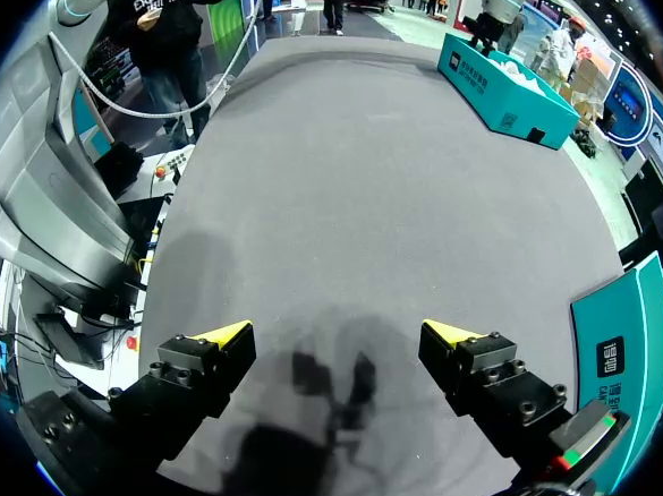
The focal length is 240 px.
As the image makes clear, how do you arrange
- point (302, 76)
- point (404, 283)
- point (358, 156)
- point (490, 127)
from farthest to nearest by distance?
1. point (302, 76)
2. point (490, 127)
3. point (358, 156)
4. point (404, 283)

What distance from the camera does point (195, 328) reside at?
8.89 inches

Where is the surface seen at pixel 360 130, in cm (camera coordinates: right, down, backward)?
(4.9, -19.9, -37.1)

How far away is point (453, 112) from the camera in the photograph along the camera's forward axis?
0.425 meters

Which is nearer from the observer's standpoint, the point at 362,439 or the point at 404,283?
the point at 362,439

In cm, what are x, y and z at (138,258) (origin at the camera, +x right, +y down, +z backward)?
(-53.6, 3.6, -51.0)

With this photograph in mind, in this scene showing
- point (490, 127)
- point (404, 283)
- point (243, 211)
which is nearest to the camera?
point (404, 283)

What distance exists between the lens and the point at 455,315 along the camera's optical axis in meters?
0.237

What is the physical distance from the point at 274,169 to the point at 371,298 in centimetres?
22.3

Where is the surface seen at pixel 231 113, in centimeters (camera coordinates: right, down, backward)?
(-20.6, -27.2, -40.5)

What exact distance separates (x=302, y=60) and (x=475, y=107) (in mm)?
498

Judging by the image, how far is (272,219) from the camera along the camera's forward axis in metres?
0.290

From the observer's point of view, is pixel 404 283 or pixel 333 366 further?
pixel 404 283

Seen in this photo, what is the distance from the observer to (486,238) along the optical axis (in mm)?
281

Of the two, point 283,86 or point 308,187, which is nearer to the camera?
point 308,187

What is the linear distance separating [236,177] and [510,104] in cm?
55.1

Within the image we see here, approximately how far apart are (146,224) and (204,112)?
37.57 inches

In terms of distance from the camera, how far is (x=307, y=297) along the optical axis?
0.247 metres

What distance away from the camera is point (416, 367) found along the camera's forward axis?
0.213 m

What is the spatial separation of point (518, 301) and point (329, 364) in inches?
9.89

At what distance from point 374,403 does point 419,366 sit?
0.060m

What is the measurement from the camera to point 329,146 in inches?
13.81

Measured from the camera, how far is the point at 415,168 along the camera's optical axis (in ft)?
1.094
